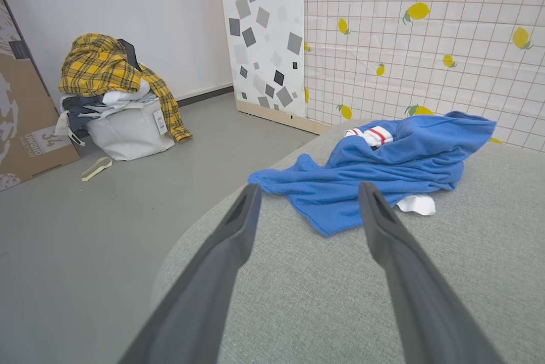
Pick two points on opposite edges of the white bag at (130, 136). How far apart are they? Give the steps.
Real size: about 22.7 cm
Edge pixels: (122, 110), (138, 158)
Size in the image = sqrt((138 - 122)^2 + (158 - 110)^2) = 51 px
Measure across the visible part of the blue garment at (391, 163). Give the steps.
Real size: about 25.9 cm
Edge pixels: (290, 202), (495, 124)
Size in the image = sqrt((495 - 290)^2 + (202 - 124)^2) = 219 px
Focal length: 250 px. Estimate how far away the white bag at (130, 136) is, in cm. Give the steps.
Distance from the camera = focal length * real size / size in the image = 250 * 22.7 / 51 = 111.3 cm
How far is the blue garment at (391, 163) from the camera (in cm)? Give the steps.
Distance from the camera = focal length * real size / size in the image = 250 * 25.9 / 219 = 29.6 cm
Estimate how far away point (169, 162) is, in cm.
115.5
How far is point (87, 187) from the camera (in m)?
1.024
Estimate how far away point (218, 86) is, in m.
1.920
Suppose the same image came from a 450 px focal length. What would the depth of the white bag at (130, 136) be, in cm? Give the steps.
Distance from the camera = focal length * real size / size in the image = 450 * 22.7 / 51 = 200.3 cm
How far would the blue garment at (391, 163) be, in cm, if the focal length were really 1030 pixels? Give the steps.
Distance from the camera = focal length * real size / size in the image = 1030 * 25.9 / 219 = 121.8 cm
